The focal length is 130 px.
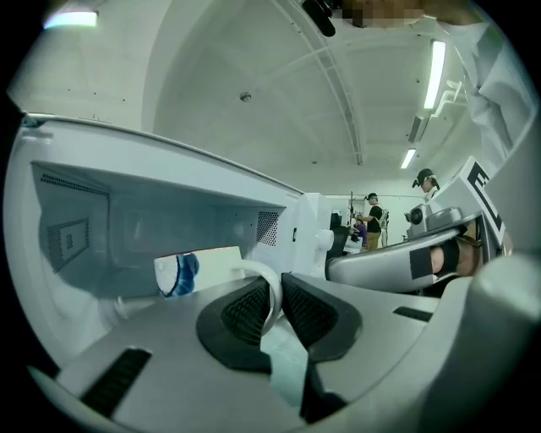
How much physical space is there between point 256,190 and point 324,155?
496.6cm

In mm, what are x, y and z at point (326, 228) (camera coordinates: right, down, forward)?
(110, 28, 244)

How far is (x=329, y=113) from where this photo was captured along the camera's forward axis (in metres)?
2.388

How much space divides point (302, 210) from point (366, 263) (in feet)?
0.516

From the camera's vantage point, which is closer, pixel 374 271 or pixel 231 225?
pixel 374 271

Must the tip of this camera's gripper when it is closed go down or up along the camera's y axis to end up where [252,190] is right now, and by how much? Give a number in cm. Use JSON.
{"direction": "up", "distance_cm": 8.2}

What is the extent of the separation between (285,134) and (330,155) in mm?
1892

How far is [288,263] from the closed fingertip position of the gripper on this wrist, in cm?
12.0

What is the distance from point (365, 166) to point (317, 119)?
2921 millimetres

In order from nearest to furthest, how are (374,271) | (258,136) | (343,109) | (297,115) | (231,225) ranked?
(374,271), (231,225), (343,109), (297,115), (258,136)

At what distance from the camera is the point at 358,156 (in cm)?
381.0

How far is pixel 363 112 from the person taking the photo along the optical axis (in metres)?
2.038

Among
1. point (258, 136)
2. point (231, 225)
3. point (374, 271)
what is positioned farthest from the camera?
point (258, 136)

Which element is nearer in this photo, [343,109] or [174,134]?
[343,109]

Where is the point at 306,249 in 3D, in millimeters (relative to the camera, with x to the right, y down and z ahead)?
(60, 60, 214)

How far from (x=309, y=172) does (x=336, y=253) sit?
460.7cm

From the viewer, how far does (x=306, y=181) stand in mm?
5206

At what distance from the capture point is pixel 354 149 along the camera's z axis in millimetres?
3424

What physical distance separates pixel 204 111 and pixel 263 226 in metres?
3.654

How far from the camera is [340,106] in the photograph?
200.2 centimetres

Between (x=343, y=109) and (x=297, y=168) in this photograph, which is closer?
(x=343, y=109)

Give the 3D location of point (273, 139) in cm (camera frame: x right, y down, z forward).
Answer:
(3.7, -233.4, 363.5)

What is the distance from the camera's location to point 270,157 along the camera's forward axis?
461.9cm

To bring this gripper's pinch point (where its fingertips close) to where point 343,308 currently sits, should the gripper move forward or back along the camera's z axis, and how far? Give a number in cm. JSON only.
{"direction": "back", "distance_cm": 5.9}

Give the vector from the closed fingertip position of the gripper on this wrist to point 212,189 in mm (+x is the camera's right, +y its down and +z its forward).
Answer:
(-64, -77, 2)

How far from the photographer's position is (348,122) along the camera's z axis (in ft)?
7.895

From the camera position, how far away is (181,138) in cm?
311.5
